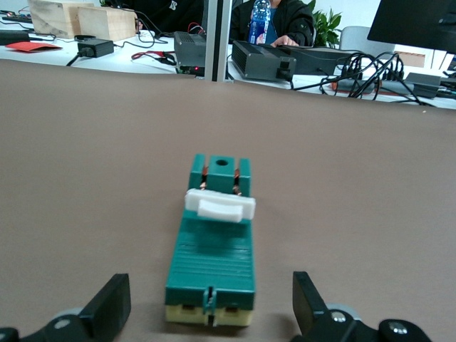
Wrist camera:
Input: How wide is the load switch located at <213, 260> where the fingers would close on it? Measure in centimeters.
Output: Probably around 4.1cm.
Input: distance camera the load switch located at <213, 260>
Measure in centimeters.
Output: 13.8cm, roughly.
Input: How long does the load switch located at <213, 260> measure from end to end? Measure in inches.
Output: 4.1in end to end.
